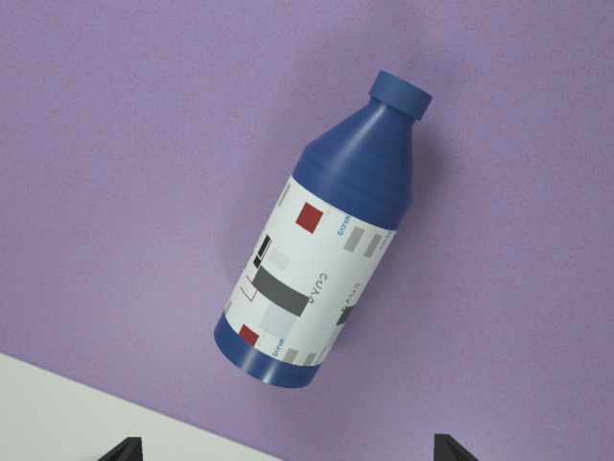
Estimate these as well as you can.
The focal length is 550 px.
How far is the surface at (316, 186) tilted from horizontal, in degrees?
25 degrees
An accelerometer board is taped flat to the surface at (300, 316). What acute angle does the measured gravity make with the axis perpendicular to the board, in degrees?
19 degrees
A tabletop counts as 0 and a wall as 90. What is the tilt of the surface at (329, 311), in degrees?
43 degrees
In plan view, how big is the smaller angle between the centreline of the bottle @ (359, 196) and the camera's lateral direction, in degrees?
63 degrees
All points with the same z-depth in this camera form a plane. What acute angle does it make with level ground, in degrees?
15 degrees
